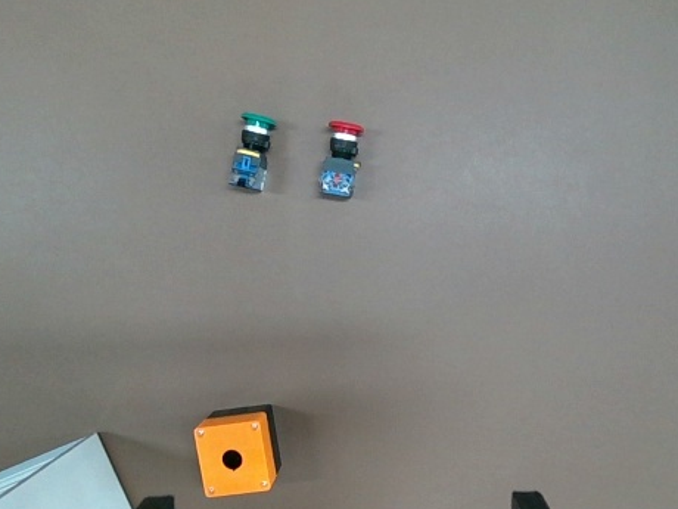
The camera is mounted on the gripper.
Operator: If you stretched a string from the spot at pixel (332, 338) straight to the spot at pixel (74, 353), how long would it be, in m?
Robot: 0.303
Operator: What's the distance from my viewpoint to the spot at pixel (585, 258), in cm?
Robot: 62.2
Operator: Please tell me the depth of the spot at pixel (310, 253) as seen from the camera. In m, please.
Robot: 0.652
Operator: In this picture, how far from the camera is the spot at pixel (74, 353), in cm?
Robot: 68.1
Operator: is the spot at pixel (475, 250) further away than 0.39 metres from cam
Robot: Yes
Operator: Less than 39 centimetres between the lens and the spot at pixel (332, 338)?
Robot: No
